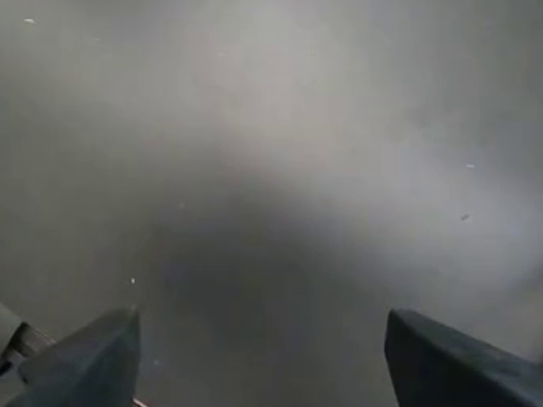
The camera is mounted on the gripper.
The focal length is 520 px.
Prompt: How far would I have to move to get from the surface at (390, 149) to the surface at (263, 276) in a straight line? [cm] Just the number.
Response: 7.2

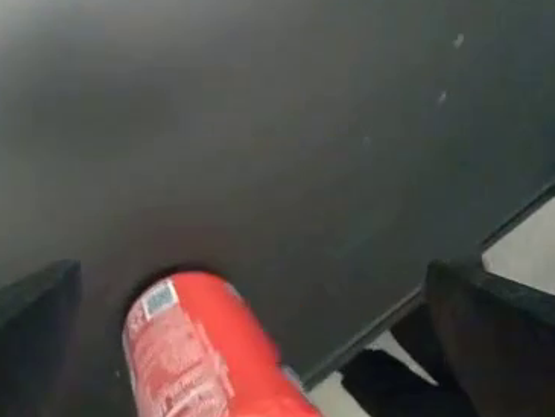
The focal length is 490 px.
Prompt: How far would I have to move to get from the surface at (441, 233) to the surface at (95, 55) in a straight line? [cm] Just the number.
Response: 22.4

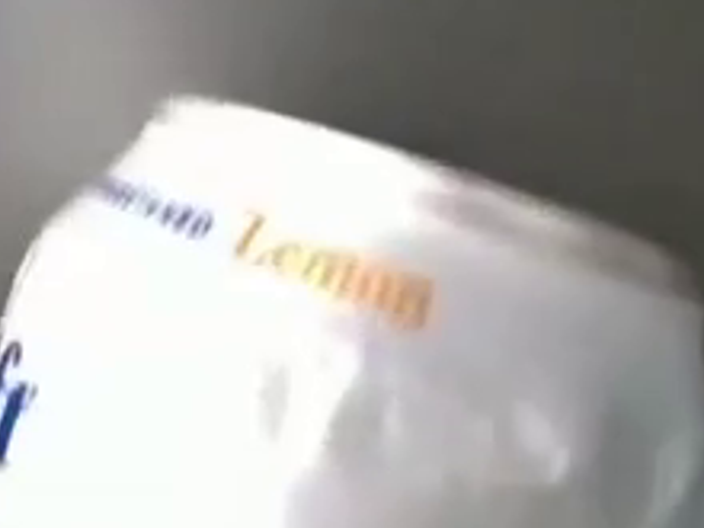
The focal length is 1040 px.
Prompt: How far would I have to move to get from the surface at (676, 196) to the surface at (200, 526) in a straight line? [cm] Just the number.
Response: 8.1

